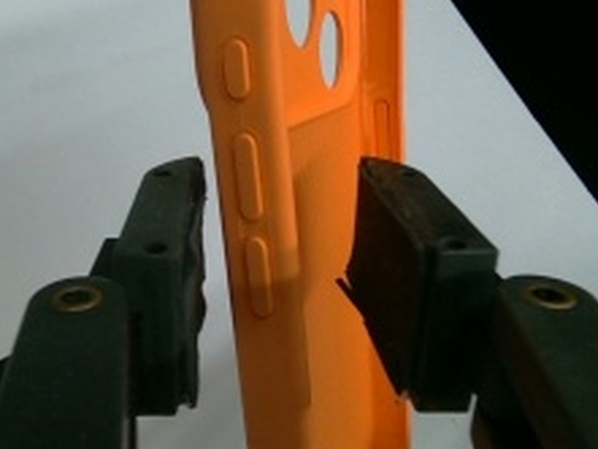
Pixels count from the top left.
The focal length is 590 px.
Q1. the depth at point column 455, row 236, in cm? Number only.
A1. 8.6

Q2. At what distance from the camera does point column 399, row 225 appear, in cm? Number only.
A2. 9.2

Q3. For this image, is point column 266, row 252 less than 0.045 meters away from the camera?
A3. No.

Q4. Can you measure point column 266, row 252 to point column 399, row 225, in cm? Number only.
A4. 2.1

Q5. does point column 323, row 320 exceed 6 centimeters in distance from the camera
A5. Yes.

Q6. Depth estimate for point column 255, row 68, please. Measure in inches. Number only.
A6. 3.2

